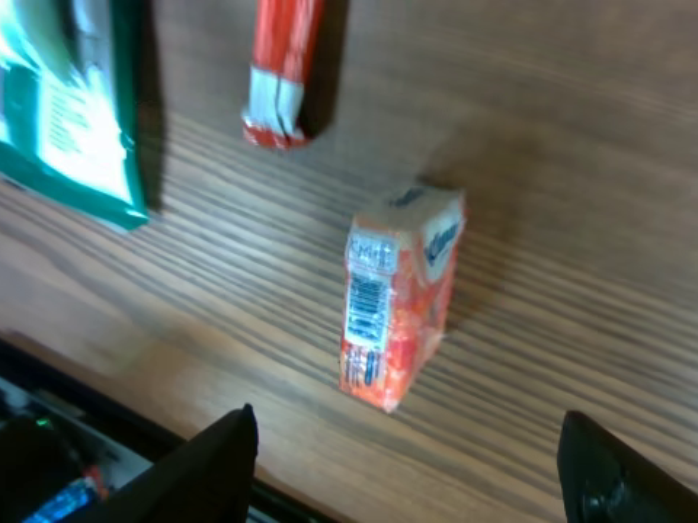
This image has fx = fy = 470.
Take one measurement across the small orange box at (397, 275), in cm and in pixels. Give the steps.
True span ≈ 8.3 cm
Endpoints: (373, 403), (414, 186)
Span in the image = sqrt((414 - 373)^2 + (403 - 186)^2) = 221 px
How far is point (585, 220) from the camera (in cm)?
17.5
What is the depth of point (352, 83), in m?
0.19
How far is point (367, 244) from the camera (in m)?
0.15
